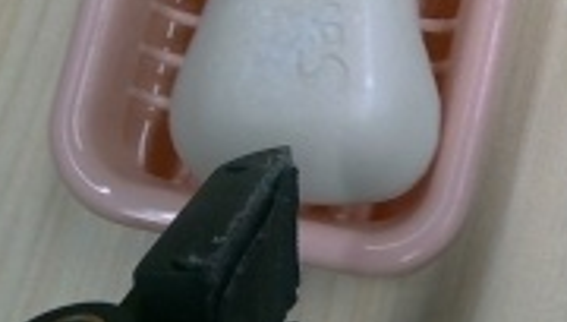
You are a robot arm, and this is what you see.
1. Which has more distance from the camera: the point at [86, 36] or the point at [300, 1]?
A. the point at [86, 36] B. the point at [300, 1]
A
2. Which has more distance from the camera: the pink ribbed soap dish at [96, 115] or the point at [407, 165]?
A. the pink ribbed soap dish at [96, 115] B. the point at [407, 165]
A
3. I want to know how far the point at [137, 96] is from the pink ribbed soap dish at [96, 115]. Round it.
1 centimetre.
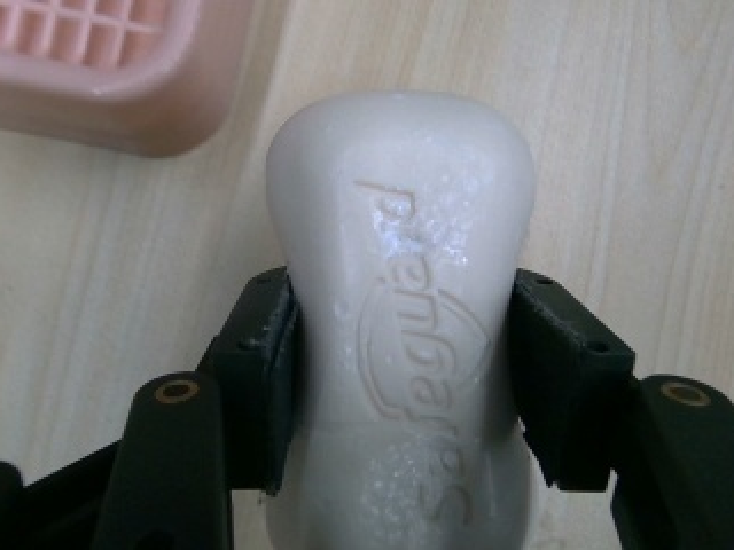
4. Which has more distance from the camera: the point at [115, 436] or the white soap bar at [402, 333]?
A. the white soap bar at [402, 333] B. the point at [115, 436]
B
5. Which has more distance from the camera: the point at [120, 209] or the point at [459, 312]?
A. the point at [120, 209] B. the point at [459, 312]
A
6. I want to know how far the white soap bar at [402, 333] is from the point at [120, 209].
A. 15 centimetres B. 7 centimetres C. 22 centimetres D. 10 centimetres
D
